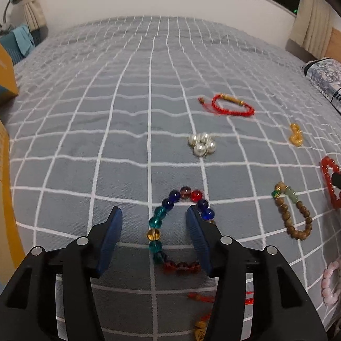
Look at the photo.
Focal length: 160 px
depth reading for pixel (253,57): 521 mm
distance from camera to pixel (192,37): 534 mm
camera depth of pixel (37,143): 142 mm
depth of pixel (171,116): 183 mm
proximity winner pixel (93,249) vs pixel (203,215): Pixel (93,249)
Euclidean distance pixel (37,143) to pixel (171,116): 165 mm
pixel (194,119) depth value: 183 mm
